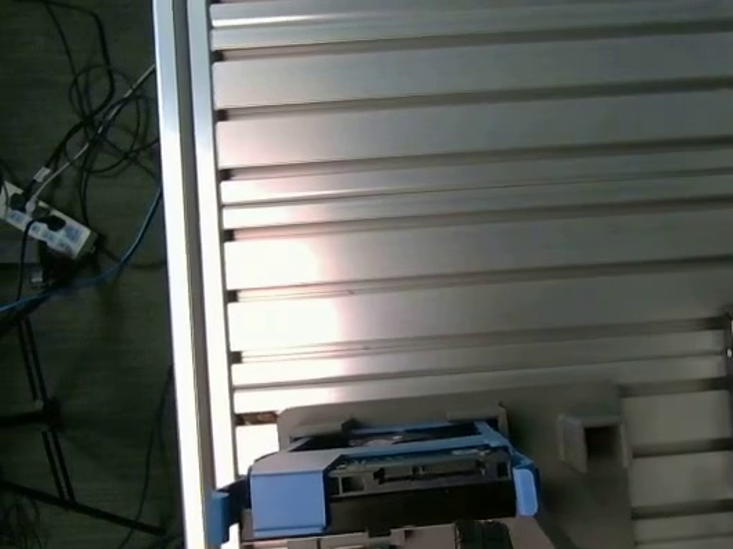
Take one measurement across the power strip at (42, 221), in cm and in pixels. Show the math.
Physical span: about 7.5 cm
Edge pixels: (33, 238), (51, 207)
Span in pixels = sqrt((51 - 33)^2 + (238 - 207)^2) = 36 px
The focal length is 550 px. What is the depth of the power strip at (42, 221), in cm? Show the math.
Distance from the camera = focal length * physical span / span in pixels = 550 * 7.5 / 36 = 114.6 cm
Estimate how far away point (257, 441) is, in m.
0.351
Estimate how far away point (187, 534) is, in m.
0.347
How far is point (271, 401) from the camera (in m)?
0.352
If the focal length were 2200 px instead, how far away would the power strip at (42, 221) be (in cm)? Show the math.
Distance from the camera = focal length * physical span / span in pixels = 2200 * 7.5 / 36 = 458.3 cm
